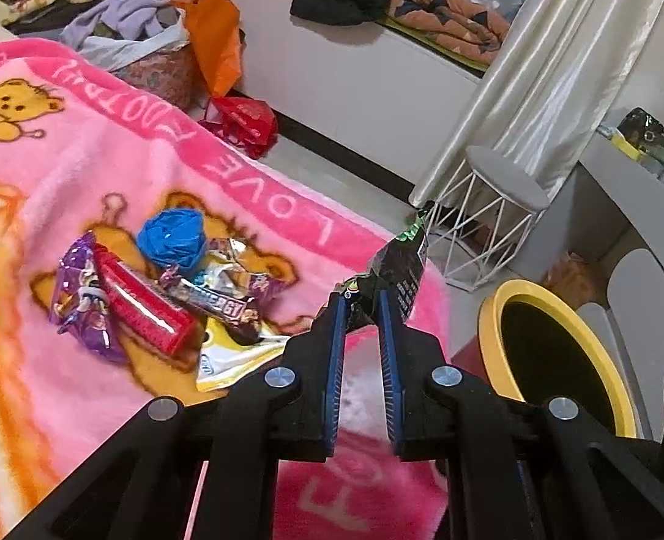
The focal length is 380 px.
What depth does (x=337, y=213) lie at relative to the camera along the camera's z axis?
435mm

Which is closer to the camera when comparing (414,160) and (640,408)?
(640,408)

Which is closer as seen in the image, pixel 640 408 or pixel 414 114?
pixel 640 408

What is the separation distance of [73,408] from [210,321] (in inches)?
4.44

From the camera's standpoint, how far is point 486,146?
4.150ft

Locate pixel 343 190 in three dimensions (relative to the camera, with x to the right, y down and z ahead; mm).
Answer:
(44, -327, 1526)

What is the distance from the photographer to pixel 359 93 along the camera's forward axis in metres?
1.431

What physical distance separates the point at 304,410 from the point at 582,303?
123.4cm

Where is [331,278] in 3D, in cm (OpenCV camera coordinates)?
(-0.1, 0.8, 36.2)

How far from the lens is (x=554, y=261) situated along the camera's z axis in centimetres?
148.0

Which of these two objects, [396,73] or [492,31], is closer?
[492,31]

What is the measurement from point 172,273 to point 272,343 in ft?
0.274

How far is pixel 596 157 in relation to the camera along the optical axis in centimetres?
108.0

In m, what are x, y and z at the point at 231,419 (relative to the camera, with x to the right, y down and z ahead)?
(-0.020, 0.030, 0.070)

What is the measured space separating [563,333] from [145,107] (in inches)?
24.24

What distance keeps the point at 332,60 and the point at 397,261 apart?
1.505 m

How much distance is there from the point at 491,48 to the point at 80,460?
5.129 ft

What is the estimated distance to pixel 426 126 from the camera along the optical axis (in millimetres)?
1420

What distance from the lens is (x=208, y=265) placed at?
0.276 m

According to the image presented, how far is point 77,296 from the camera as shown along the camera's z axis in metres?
0.194

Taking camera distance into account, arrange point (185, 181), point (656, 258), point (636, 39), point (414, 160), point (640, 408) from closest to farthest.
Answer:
point (185, 181)
point (640, 408)
point (656, 258)
point (636, 39)
point (414, 160)

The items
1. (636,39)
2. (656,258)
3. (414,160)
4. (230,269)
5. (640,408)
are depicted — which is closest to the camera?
(230,269)

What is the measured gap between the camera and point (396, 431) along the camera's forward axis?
0.242 ft
